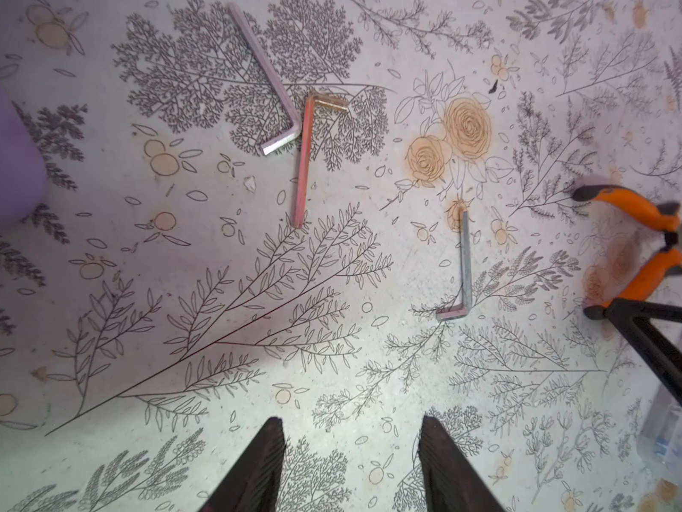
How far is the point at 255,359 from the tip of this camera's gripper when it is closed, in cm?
7.0

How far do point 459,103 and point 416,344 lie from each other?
15.0 cm

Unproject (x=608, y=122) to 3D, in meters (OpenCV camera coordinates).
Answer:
(0.228, -0.106, 0.238)

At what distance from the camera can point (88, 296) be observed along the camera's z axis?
0.412 ft

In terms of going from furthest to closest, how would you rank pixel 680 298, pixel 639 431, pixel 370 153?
pixel 680 298 > pixel 639 431 > pixel 370 153

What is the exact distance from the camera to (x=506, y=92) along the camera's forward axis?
20.3cm

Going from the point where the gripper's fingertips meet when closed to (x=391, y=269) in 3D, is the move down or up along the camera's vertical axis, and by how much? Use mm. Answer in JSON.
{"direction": "up", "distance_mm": 47}

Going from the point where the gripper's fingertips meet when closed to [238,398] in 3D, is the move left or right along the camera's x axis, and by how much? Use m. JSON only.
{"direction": "left", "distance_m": 0.053}

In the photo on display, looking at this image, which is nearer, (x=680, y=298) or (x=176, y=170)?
(x=176, y=170)

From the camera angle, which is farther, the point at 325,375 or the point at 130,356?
the point at 325,375

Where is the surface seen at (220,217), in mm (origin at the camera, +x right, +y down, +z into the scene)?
(-58, -17, 143)

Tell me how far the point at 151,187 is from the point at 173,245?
0.026 meters

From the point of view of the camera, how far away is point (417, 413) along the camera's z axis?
0.170 metres

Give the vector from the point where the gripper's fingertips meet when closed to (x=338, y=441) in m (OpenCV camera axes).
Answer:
(-0.005, 0.041, 0.063)

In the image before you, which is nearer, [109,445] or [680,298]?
[109,445]

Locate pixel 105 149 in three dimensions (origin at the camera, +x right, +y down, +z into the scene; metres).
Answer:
(-0.101, -0.043, 0.130)

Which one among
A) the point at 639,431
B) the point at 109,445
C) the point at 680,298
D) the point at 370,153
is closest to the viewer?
the point at 109,445

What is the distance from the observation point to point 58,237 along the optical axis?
0.407ft

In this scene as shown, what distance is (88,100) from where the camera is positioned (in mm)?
130

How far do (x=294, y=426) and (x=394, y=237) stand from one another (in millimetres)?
111

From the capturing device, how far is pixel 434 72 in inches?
7.28

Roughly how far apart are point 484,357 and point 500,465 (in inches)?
2.85

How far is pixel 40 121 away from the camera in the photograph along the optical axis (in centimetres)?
12.4

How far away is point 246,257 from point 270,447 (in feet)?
0.287

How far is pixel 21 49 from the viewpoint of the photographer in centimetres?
12.4

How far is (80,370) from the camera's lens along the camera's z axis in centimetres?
12.3

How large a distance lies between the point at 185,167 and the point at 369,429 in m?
0.160
